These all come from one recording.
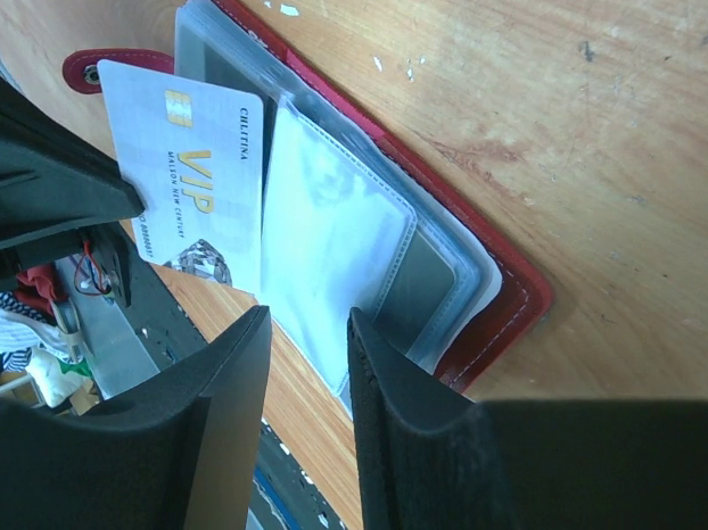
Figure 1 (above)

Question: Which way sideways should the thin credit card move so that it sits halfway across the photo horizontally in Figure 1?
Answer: right

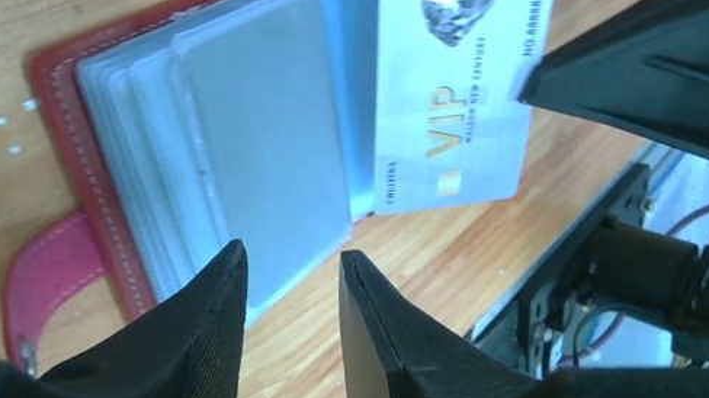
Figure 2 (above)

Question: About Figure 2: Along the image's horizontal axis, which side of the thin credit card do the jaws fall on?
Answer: left

